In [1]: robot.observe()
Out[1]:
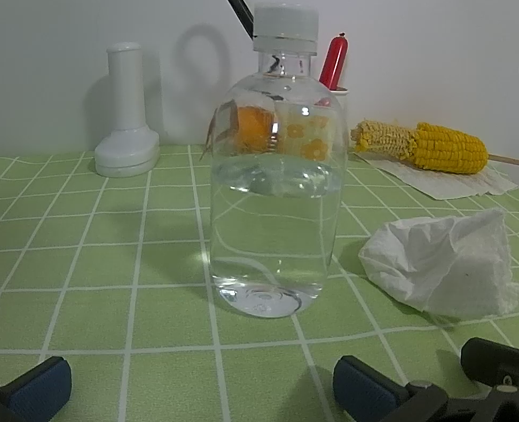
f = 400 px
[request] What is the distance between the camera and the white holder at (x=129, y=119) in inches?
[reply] 14.0 inches
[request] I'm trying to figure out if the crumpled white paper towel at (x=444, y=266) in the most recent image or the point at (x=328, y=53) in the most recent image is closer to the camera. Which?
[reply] the crumpled white paper towel at (x=444, y=266) in the most recent image
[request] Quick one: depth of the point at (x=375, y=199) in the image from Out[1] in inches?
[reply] 13.2 inches
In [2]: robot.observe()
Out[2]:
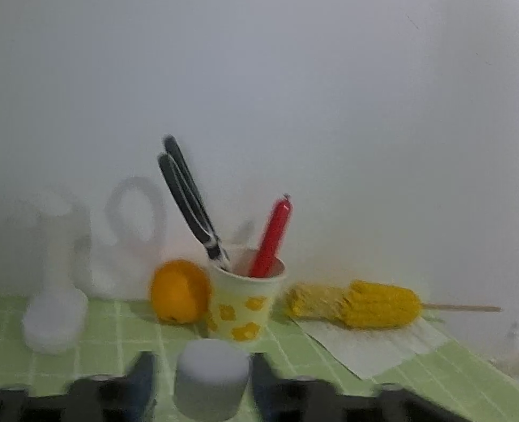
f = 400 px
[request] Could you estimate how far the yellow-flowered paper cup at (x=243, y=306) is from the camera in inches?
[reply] 13.2 inches
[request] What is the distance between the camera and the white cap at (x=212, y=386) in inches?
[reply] 4.7 inches
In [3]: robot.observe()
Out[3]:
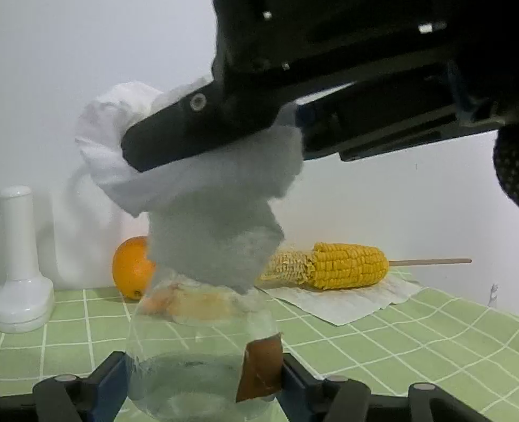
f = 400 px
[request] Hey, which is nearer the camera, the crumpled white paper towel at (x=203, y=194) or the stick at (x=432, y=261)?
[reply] the crumpled white paper towel
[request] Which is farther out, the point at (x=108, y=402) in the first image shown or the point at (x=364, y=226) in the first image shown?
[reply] the point at (x=364, y=226) in the first image shown
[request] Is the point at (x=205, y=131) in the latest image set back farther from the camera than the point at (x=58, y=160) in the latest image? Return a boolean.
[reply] false
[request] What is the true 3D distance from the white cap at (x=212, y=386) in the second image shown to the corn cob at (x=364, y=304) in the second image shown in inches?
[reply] 12.8 inches
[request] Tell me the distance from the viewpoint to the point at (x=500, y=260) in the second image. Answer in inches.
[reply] 22.9 inches
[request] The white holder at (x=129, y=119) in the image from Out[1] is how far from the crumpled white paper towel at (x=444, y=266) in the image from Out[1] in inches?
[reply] 11.6 inches
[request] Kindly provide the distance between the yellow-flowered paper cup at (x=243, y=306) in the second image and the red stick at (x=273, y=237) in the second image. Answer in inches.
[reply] 2.9 inches
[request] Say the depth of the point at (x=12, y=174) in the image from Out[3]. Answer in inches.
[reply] 13.5 inches
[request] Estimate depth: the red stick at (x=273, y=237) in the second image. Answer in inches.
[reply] 14.7 inches
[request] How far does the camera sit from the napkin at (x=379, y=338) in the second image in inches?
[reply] 16.4 inches
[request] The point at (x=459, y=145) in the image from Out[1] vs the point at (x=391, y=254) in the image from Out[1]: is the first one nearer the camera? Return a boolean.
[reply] false
